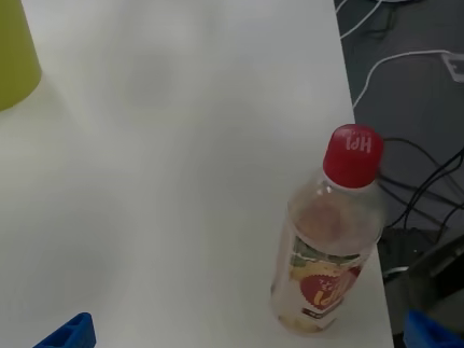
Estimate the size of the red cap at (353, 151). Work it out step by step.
Physical size ~ 3.6 cm
Edges: (344, 185), (362, 125)
Size in pixels = sqrt((362 - 344)**2 + (185 - 125)**2) = 63 px
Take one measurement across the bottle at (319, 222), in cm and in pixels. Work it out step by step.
Physical size ~ 6.2 cm
Edges: (288, 205), (371, 251)
Size in pixels = sqrt((371 - 288)**2 + (251 - 205)**2) = 95 px
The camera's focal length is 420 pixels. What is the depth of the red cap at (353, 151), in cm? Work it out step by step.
Distance = focal length * physical size / size in pixels = 420 * 3.6 / 63 = 24.0 cm
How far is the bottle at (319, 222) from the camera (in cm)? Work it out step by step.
Distance = focal length * physical size / size in pixels = 420 * 6.2 / 95 = 27.4 cm
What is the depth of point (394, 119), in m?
1.713
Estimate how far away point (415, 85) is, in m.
1.847
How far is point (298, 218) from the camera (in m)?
0.273
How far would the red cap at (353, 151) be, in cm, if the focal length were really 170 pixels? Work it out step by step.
Distance = focal length * physical size / size in pixels = 170 * 3.6 / 63 = 9.7 cm
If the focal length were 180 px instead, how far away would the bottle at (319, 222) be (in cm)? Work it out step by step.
Distance = focal length * physical size / size in pixels = 180 * 6.2 / 95 = 11.7 cm
